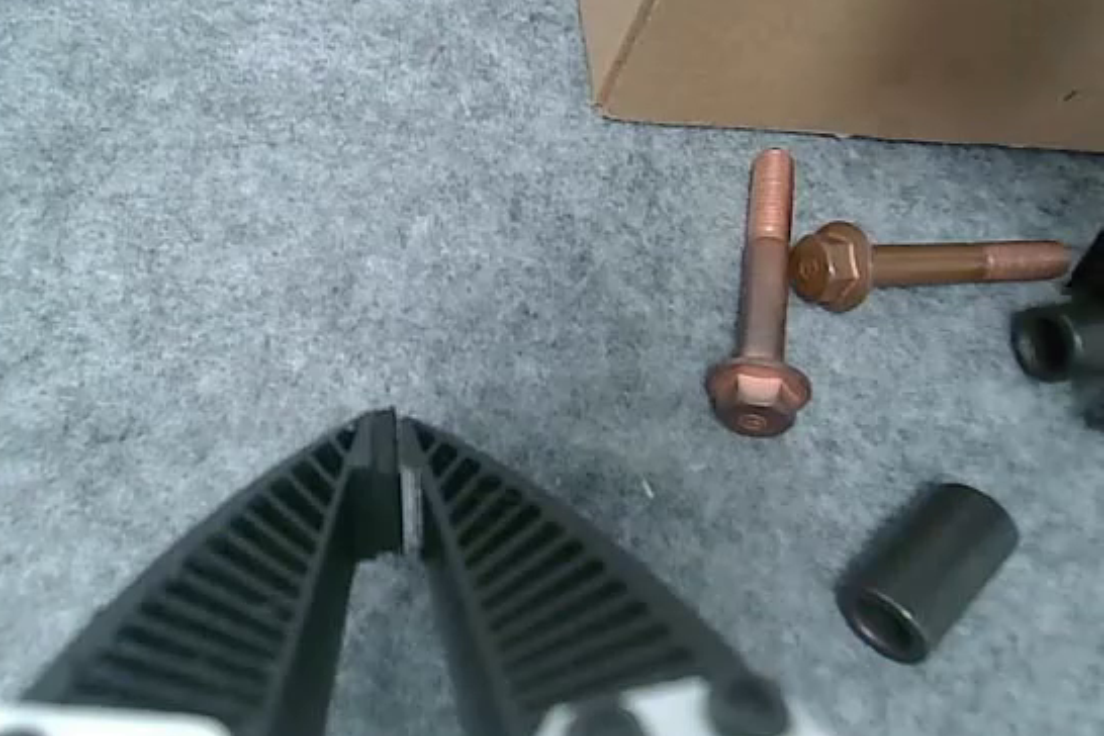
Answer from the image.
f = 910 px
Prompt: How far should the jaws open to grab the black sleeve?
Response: ~2.3 centimeters

